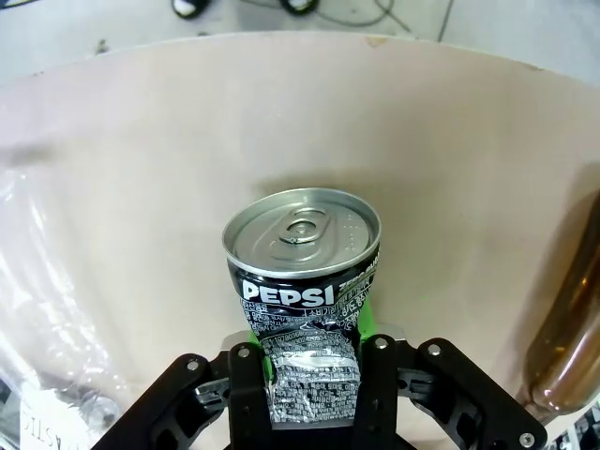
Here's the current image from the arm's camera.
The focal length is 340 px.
* **the surface at 540,241 range from camera:** 5.1 in.
* **the surface at 218,57 vs the surface at 160,204 farther:** The surface at 160,204.
* **depth reading for the surface at 182,82:** 4.4 in.
* **the surface at 119,362 depth:** 9.3 in.
